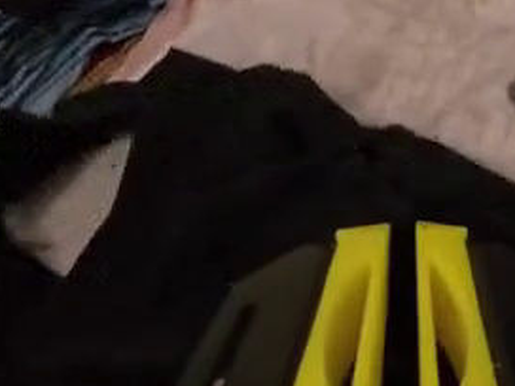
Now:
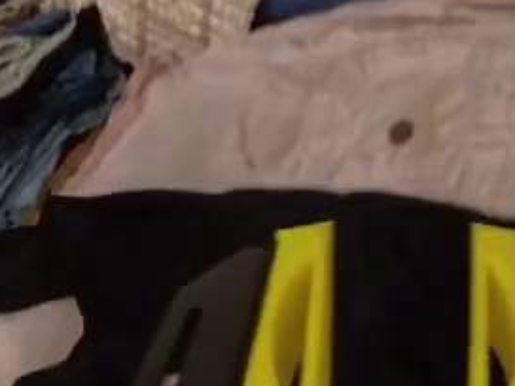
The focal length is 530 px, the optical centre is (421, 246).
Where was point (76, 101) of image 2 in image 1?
[113, 4]
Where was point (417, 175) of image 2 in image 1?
out of view
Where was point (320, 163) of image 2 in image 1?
[414, 111]
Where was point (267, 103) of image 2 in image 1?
[345, 30]
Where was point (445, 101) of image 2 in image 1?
out of view
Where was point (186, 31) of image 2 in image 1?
out of view
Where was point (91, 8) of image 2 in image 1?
out of view
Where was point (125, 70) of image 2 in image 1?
out of view
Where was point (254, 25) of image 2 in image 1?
out of view
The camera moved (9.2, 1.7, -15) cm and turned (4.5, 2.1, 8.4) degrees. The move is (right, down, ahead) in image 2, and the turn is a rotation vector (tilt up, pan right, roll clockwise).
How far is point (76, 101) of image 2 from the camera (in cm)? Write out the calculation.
Match in image 1: (113, 4)
Lens distortion: too large to triangulate
Depth: about 112.6 cm
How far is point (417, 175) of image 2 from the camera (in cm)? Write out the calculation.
Match in image 1: out of view, so can't triangulate
Depth: about 63.1 cm
